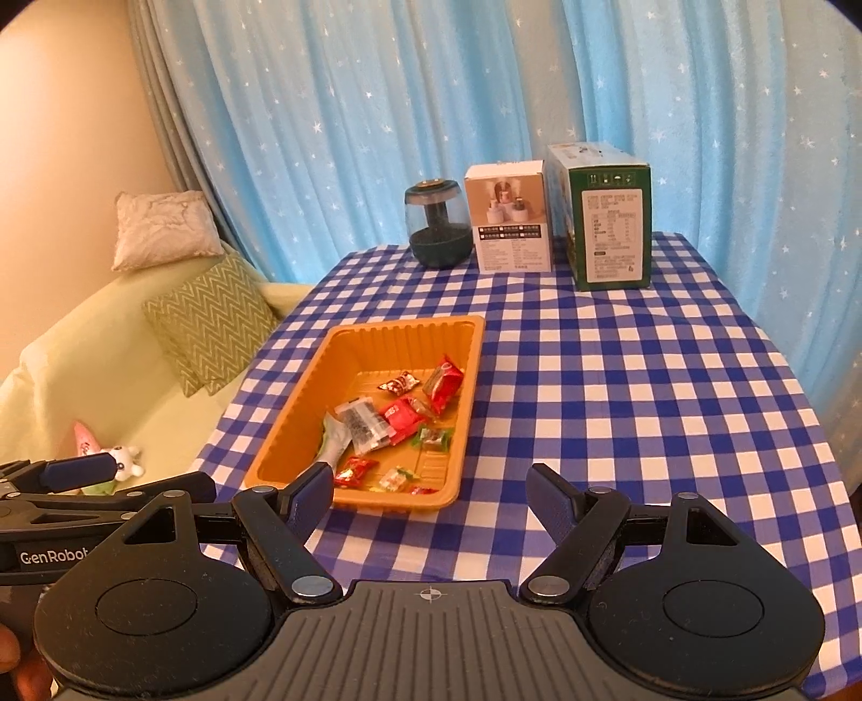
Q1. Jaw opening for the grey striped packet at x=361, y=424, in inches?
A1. about 1.6in

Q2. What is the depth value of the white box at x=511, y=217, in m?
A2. about 0.640m

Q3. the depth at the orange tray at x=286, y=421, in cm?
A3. about 42.6cm

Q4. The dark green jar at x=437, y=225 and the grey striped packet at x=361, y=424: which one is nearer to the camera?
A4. the grey striped packet

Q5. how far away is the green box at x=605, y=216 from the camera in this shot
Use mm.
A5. about 523mm

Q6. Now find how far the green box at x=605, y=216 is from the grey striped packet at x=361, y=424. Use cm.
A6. about 44.8cm

